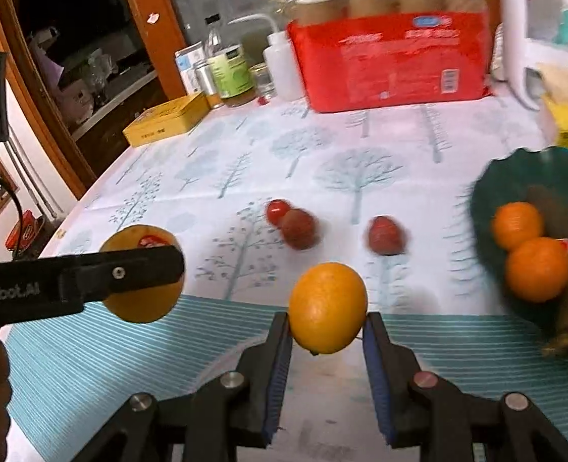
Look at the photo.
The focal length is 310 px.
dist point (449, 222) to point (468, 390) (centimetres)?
I'd say 14.6 cm.
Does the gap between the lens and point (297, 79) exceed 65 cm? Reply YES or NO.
NO
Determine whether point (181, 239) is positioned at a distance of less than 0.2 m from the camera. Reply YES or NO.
NO
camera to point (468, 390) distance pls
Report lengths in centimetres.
14.5 cm from the camera.
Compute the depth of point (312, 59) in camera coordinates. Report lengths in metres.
It's roughly 0.375 m from the lens.
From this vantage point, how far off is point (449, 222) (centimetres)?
Point (449, 222) sits about 23.9 cm away.
